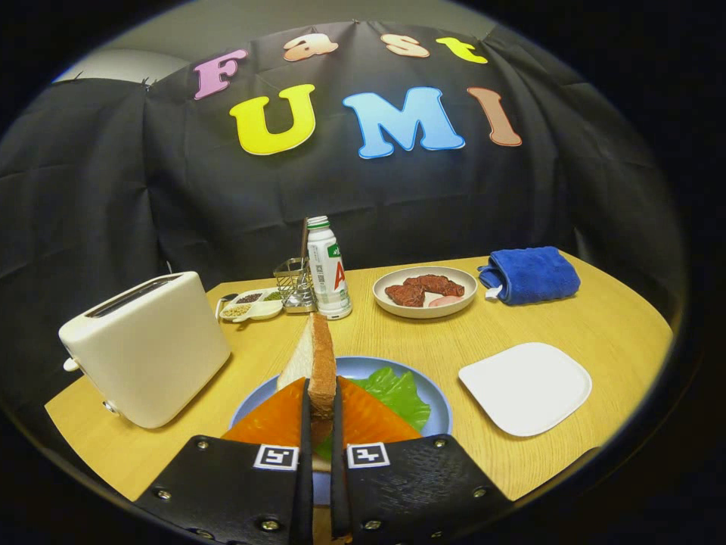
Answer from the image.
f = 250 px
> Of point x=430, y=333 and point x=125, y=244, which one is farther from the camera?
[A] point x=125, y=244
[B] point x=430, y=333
[A]
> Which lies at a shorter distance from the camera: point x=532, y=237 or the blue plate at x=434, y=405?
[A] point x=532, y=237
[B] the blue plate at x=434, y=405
[B]
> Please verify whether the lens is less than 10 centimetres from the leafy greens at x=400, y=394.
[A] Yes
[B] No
[B]
